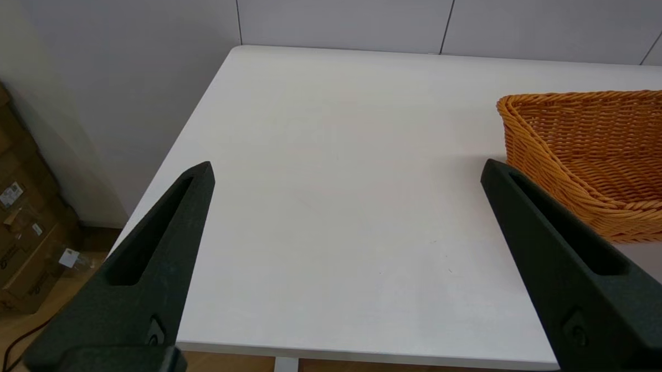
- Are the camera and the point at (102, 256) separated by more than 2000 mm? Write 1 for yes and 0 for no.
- 0
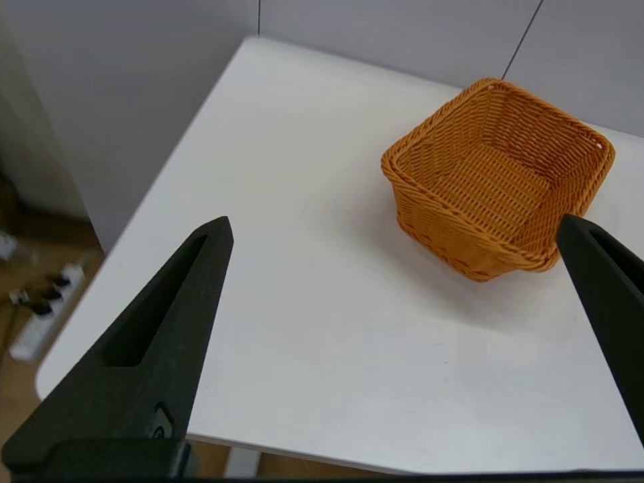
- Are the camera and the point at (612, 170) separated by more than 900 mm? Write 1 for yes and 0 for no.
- 0
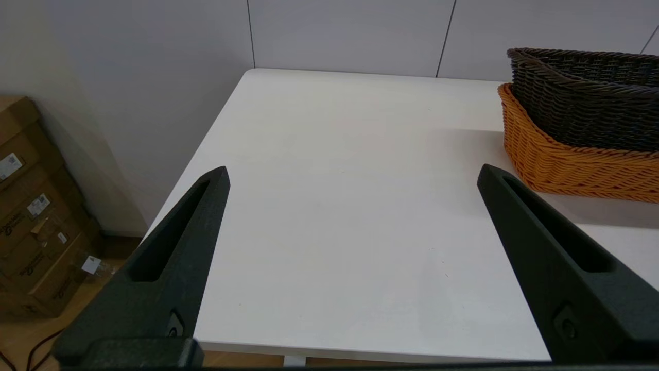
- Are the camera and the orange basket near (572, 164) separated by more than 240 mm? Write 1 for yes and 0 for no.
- 1
